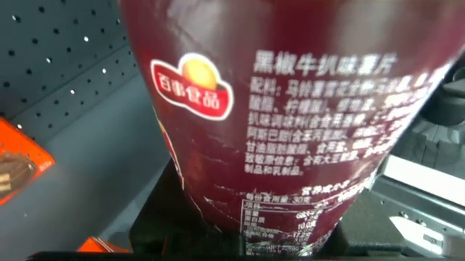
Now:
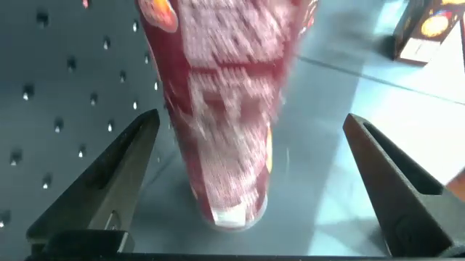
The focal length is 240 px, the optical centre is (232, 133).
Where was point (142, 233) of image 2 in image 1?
[132, 95]
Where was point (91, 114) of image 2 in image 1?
[109, 16]
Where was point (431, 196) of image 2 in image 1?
on the gripper
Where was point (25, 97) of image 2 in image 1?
out of view
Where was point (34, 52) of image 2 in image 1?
out of view
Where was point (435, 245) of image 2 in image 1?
on the gripper
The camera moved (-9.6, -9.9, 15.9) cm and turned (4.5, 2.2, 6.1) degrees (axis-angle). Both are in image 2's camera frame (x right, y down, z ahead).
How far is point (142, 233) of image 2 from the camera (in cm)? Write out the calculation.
Same point in image 1: (132, 95)
Lens distortion: small
Corrected for the turn = (132, 95) rotated by (-4.5, -2.2, -6.1) degrees = (119, 125)
Parallax in y = 125 - 233 = -108 px
Pixels from centre = 125 - 133 = -8 px
Depth = (focal length * move down - pixels from centre * move ahead) / parallax = (240 * (-9.9) - (-8) * 15.9) / (-108) = (-2376 - (-127.2)) / (-108) = -2248.8 / (-108) = 20.8 cm
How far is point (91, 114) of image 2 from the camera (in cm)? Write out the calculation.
Same point in image 1: (109, 16)
Lens distortion: small
Corrected for the turn = (109, 16) rotated by (-4.5, -2.2, -6.1) degrees = (91, 50)
Parallax in y = 50 - 114 = -64 px
Pixels from centre = 50 - 133 = -83 px
Depth = (focal length * move down - pixels from centre * move ahead) / parallax = (240 * (-9.9) - (-83) * 15.9) / (-64) = (-2376 - (-1319.7)) / (-64) = -1056.3 / (-64) = 16.5 cm
